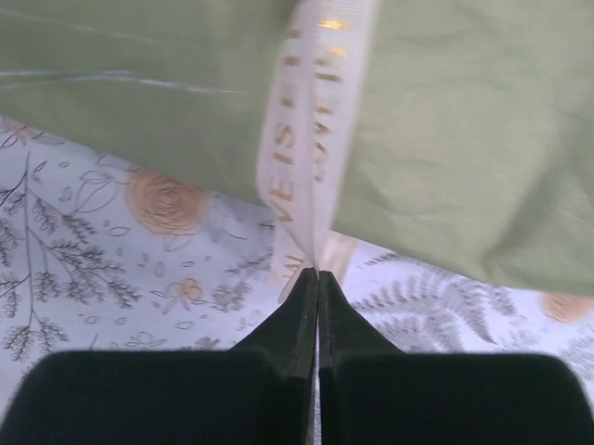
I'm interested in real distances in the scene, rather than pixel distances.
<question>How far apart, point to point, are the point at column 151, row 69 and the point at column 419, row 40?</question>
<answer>0.089 m</answer>
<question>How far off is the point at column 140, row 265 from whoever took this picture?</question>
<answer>0.212 m</answer>
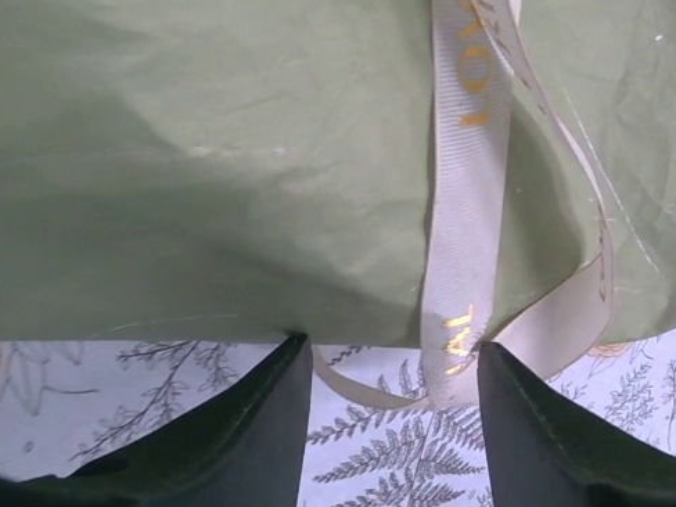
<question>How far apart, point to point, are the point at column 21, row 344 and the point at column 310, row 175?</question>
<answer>0.092 m</answer>
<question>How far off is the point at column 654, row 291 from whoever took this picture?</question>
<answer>0.169 m</answer>
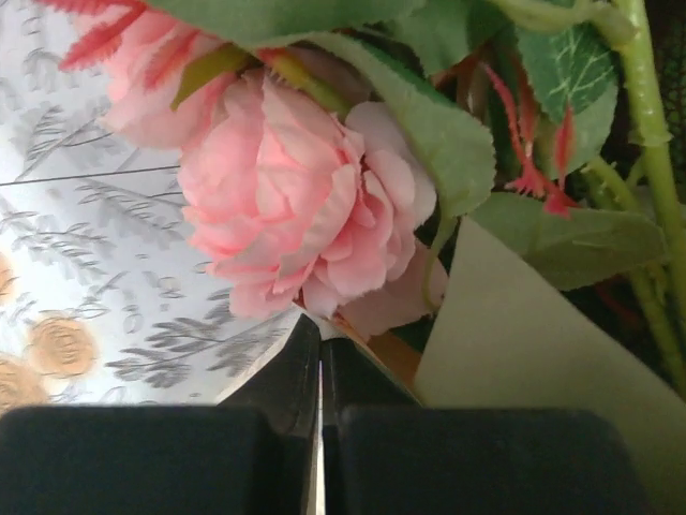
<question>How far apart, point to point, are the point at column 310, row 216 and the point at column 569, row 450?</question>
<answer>0.066 m</answer>
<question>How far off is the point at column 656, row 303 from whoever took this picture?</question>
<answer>0.133 m</answer>
